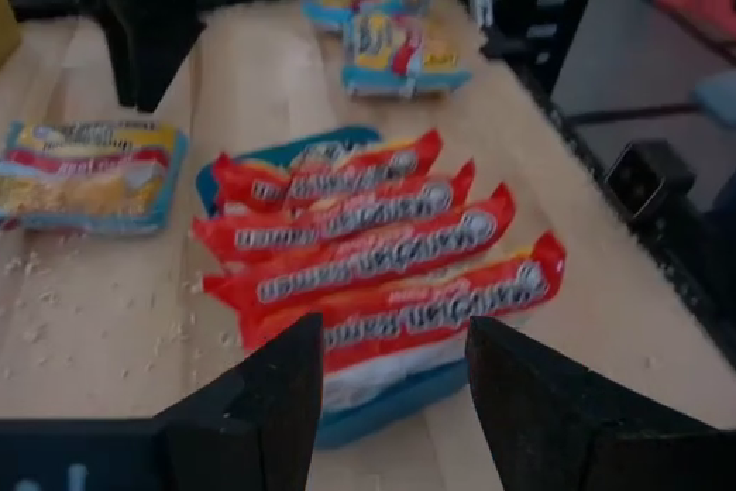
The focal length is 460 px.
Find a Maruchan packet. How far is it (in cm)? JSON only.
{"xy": [246, 239], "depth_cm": 21.1}
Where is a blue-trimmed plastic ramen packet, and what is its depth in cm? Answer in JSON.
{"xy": [82, 177], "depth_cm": 33.9}
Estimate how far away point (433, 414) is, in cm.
27.1
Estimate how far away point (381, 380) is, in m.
0.183
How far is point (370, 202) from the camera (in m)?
0.223
